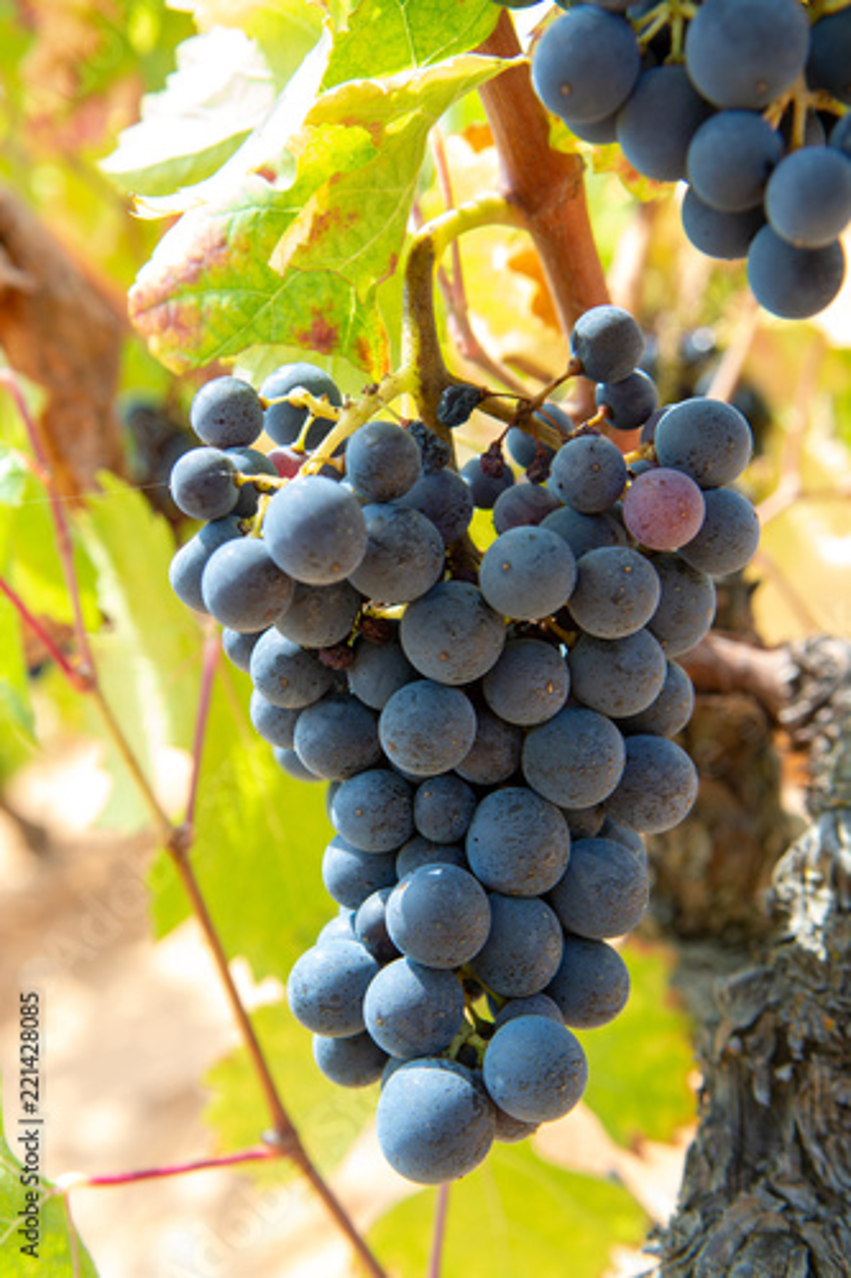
### What's the physical length of the grape cluster at (471, 722), in cm? Round it.
11 cm, roughly.

### closer to camera: the grape stem at (540, 185) or the reddish grape at (663, 509)?
The reddish grape, it seems.

